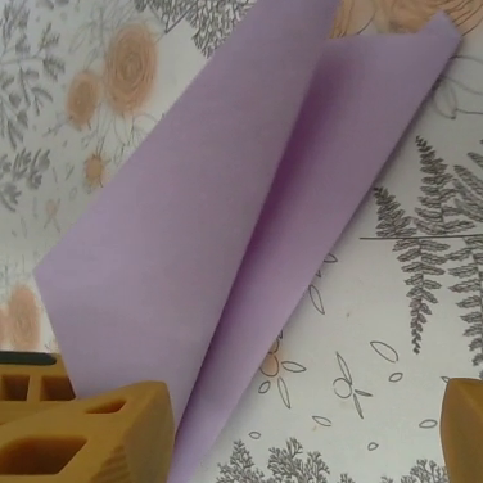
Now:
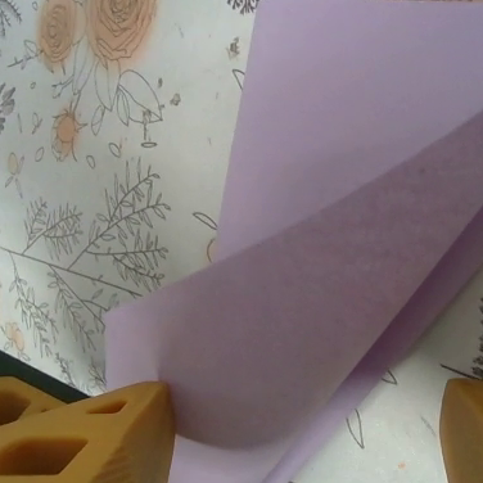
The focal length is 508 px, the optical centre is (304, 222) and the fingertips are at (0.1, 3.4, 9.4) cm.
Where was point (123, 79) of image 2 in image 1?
[136, 121]
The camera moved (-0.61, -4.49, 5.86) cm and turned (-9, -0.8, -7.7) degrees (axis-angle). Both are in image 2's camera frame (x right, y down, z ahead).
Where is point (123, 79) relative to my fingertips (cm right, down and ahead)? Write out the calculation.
In image 1: (136, 121)
Lens distortion: small
Without the rotation = (136, 121) rotated by (9, 0.8, 7.7) degrees = (157, 13)
Parallax in y = 13 − 79 = -66 px
Pixels from centre = 13 − 222 = -209 px
Depth = (focal length × move down − pixels from centre × move ahead) / parallax = (508 × (-4.49) − (-209) × 5.86) / (-66) = (-2280.92 − (-1224.74)) / (-66) = -1056.18 / (-66) = 16.0 cm
Right of the camera = (x − centre x) × depth / focal length = (123 − 304) × 16.0 / 508 = -5.7 cm
Down from the camera = (y − centre y) × depth / focal length = (79 − 222) × 16.0 / 508 = -4.5 cm
Offset = (right, down, depth) − fingertips = (-5.7, -4.5, 16.0) − (0.1, 3.4, 9.4) = (-5.8, -7.9, 6.6) cm
Would the fingertips close on that exact spot? no
